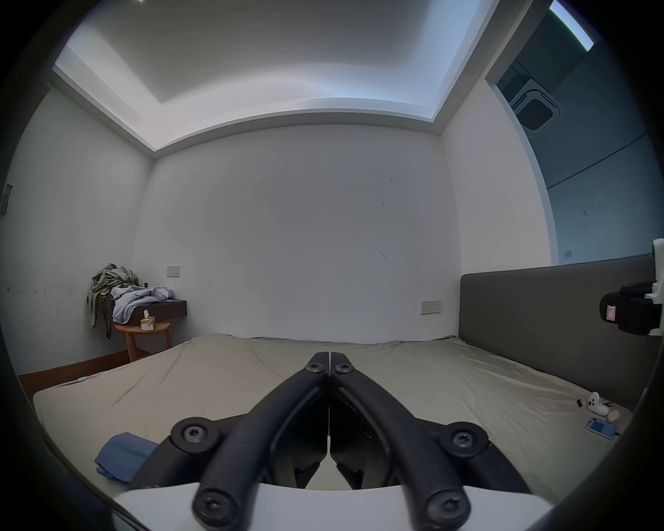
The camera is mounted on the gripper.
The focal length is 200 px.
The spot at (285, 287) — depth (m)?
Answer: Depth: 1.390 metres.
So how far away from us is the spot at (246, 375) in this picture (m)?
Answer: That's 0.764 metres.
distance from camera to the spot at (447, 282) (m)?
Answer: It's roughly 1.364 metres from the lens.
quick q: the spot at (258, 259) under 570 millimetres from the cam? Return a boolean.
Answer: false
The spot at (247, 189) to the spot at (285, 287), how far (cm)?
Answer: Around 88.0 centimetres, point to point.
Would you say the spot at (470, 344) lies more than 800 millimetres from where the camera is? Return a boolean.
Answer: true
